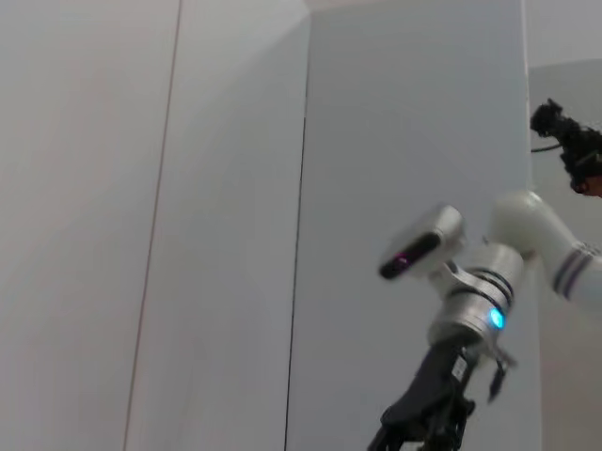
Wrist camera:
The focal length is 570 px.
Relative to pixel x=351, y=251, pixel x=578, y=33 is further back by 1.03 metres.
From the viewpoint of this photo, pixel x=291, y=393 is 0.98 metres away.
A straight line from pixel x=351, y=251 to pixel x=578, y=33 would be 1.55 metres long.
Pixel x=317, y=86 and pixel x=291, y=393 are 0.57 metres apart.
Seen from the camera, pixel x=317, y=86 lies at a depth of 1.11 metres.
